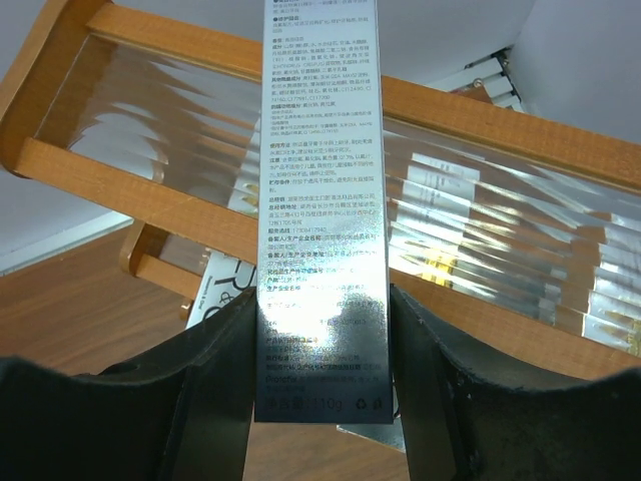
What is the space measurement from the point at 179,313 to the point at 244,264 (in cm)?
23.5

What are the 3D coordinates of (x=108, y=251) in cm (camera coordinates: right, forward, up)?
(-28.7, 51.0, -0.5)

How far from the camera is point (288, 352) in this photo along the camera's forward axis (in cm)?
12.6

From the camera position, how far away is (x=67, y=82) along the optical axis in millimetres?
209

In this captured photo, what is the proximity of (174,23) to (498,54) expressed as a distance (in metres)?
0.442

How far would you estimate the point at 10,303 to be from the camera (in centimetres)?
51.4

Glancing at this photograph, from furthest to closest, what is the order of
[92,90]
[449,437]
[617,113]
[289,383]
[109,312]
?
[109,312], [617,113], [92,90], [289,383], [449,437]

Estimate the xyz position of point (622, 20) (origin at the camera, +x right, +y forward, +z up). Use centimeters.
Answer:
(25.3, 33.5, 19.4)

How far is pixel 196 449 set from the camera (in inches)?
2.94

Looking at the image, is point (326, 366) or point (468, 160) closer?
point (326, 366)

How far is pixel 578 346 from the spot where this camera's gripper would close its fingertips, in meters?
0.100

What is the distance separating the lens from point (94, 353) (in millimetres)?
485

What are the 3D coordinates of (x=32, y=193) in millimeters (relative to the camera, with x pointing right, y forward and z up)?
(-337, 443, 60)

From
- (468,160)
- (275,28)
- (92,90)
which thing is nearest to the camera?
(275,28)

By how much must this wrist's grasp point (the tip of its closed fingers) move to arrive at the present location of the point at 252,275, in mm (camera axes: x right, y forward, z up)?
(-50, 121, -1)

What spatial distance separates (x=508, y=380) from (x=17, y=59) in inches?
9.89

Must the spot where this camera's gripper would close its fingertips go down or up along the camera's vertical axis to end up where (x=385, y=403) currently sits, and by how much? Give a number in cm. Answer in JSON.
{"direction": "down", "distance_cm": 3.0}

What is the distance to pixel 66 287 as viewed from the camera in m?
0.508

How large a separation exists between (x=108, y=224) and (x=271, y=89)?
18.28 inches

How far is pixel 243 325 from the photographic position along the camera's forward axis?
11.4 centimetres

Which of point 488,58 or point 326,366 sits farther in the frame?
point 488,58

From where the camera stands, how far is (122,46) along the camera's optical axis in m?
0.213

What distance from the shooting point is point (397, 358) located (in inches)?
4.96

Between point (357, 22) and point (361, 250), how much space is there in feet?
0.282

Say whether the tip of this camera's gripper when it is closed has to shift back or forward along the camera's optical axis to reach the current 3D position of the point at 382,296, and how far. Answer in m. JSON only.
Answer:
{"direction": "back", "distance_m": 0.023}

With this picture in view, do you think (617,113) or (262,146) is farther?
(617,113)
